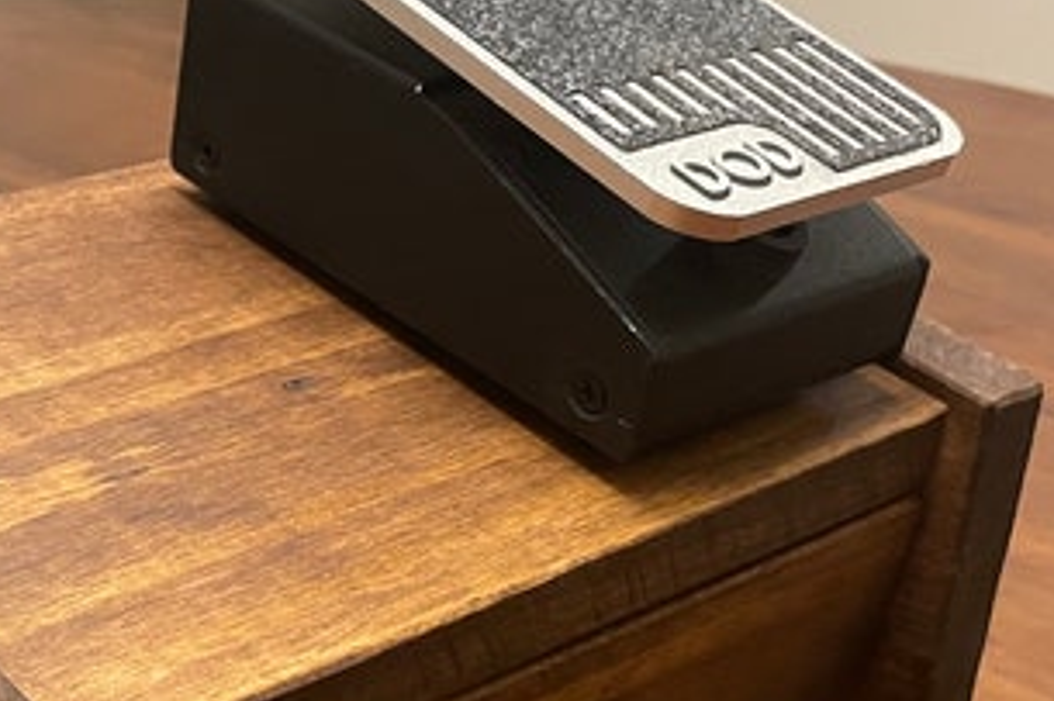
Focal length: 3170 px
Which would the camera see as farther away: the wooden pedalboard at (136, 637) or the white pedal footplate at (603, 29)?
the white pedal footplate
Camera distance of the black pedal body at (506, 226) in inches? A rough figure will do.
about 26 inches
What's the distance to the point at (927, 360) from the camera position in inches? A rough figure will do.
about 27 inches
What is the Euclidean distance between the point at (1038, 333) and the wooden pedalboard at (136, 637) in inches? A rough figure will do.
about 17 inches
Less than 13 inches between the lens and the point at (247, 664)? Yes or no?
no
